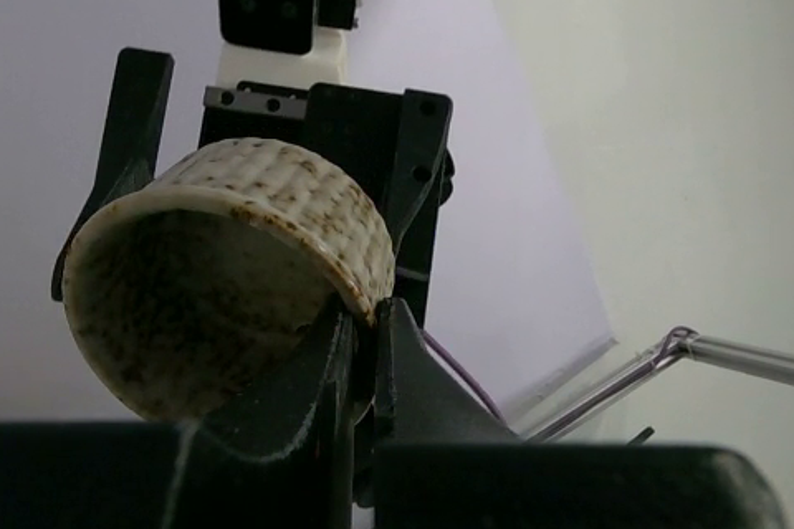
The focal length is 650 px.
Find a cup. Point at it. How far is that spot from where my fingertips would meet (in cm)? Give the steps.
Where the fingertips would meet: pixel (372, 306), depth ≈ 14.9 cm
Cup: pixel (196, 281), depth ≈ 17.0 cm
Ahead = object depth − fingertip depth = 17.0 − 14.9 = 2.1 cm
Right of the fingertips ≈ -4.7 cm
Down from the fingertips ≈ -0.4 cm
Total distance = √(ahead² + right² + down²) = √(2.1² + (-4.7)² + (-0.4)²) = 5.2 cm
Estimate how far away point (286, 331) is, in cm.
17.4
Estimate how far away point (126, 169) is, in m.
0.228
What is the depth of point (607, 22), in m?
1.096
